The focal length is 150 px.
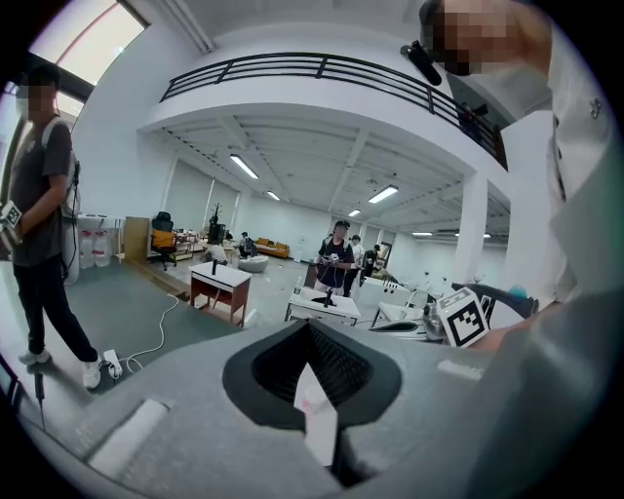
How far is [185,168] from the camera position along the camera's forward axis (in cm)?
300.1

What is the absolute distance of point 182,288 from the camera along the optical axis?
1.873 metres

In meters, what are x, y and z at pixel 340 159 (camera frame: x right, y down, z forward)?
(0.612, -1.680, 2.532)

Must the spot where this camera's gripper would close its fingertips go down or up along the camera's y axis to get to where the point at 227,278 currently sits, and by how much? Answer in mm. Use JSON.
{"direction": "down", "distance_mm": 284}

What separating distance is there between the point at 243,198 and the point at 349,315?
5.802 meters

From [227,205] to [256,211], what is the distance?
1.217 meters

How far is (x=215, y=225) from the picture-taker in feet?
14.665

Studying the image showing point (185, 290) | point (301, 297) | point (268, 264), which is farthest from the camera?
point (268, 264)

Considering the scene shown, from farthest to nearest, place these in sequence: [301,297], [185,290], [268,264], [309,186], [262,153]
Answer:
1. [268,264]
2. [309,186]
3. [262,153]
4. [185,290]
5. [301,297]

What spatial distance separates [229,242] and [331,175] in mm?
4285

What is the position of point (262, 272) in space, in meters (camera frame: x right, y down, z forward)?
(-1.407, 0.778, 4.359)

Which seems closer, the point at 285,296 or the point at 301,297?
the point at 301,297

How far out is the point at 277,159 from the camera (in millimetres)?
3060

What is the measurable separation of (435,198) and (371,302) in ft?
9.881

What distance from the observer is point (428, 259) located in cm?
442.0

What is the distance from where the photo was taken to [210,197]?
428.4 centimetres

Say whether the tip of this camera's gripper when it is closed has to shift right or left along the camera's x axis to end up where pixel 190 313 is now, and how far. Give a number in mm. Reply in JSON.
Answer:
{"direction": "left", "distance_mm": 1343}

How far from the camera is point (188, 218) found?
369.5cm

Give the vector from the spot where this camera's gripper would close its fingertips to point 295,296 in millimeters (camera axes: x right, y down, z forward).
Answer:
(-134, 438, 1293)

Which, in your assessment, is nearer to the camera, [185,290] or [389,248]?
[185,290]

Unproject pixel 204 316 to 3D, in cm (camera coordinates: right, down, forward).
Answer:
(-118.7, 78.9, 137.7)

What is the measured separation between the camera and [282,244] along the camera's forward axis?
5.425 m

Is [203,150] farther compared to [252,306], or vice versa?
[203,150]

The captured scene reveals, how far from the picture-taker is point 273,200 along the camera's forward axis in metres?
5.348

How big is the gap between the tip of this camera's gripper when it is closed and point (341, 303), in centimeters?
161.4

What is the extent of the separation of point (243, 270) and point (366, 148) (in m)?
4.175

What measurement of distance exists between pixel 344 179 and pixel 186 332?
3.581 meters
